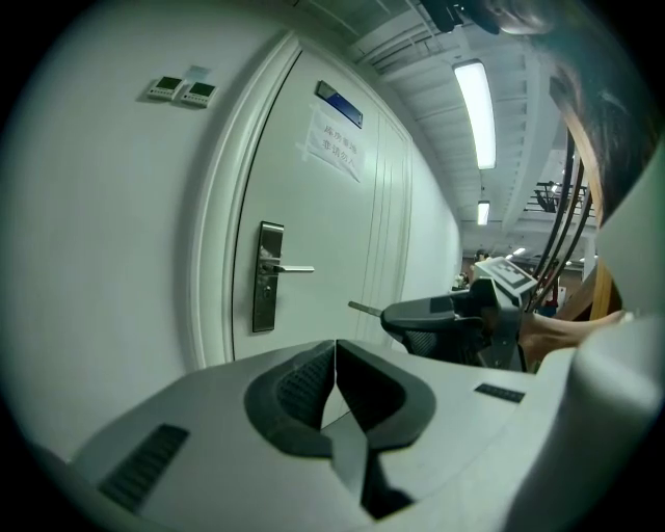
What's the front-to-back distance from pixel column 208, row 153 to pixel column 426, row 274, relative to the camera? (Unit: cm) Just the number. 115
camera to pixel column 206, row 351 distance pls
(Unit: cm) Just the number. 32
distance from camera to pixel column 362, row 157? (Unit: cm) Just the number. 66
